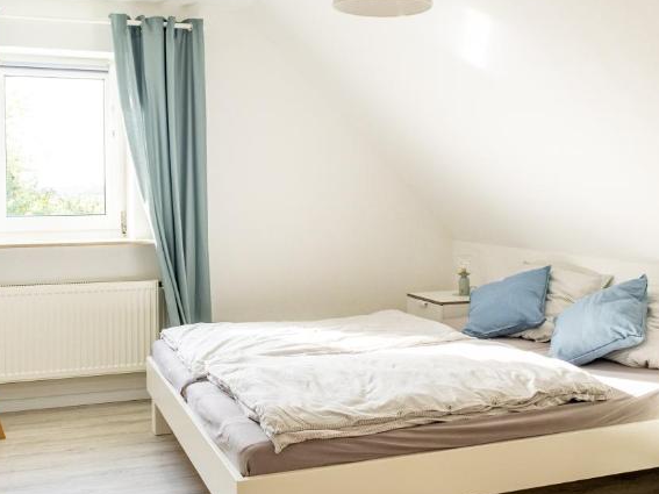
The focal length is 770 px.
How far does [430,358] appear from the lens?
3.24 metres

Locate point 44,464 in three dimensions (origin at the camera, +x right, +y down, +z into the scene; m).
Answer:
(-1.35, 1.03, 3.60)

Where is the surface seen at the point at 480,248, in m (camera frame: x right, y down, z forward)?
(1.03, 0.01, 5.27)

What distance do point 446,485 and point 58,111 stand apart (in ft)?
10.9

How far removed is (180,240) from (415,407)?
2.31 meters

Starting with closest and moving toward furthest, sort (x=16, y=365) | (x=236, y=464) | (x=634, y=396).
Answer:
1. (x=236, y=464)
2. (x=634, y=396)
3. (x=16, y=365)

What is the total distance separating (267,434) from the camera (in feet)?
8.06

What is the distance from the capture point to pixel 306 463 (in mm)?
2455

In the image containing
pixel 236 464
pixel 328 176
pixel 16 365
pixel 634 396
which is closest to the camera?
pixel 236 464

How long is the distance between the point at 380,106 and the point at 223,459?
2.74 meters

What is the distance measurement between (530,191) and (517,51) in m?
1.03

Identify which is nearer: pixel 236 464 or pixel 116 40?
pixel 236 464

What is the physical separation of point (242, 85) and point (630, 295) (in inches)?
104

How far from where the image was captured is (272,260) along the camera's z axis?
198 inches

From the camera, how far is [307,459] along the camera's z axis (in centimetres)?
246

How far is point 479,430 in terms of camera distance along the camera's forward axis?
2723 millimetres

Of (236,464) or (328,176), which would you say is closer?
(236,464)

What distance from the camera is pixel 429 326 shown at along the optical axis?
4103 mm

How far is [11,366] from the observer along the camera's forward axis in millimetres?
4309

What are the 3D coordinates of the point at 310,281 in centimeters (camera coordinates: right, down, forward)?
(-13, 23, 513)

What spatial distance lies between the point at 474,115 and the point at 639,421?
67.8 inches

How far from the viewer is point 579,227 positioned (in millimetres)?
4139

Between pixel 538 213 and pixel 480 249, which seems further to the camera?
pixel 480 249
